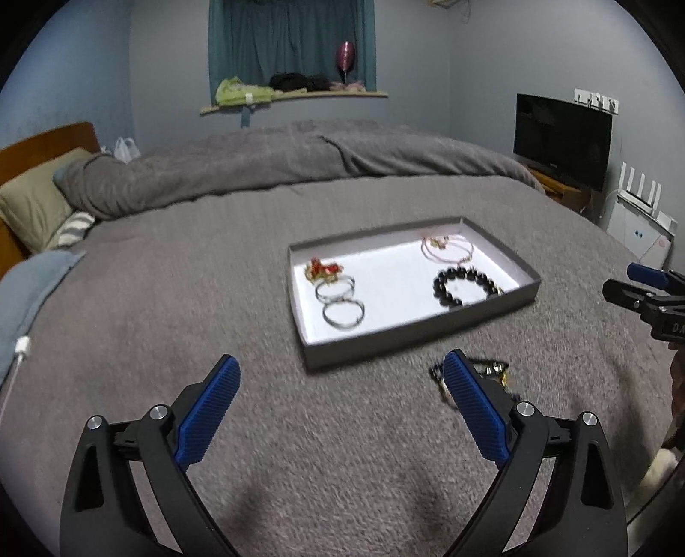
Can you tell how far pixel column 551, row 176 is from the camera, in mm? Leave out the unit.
1088
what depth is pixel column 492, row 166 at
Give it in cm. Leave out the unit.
75.8
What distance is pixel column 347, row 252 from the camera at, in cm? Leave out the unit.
38.6
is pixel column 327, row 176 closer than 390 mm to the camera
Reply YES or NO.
NO.
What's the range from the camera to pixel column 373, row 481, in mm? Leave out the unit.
143
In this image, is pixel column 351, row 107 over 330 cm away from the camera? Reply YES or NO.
NO.
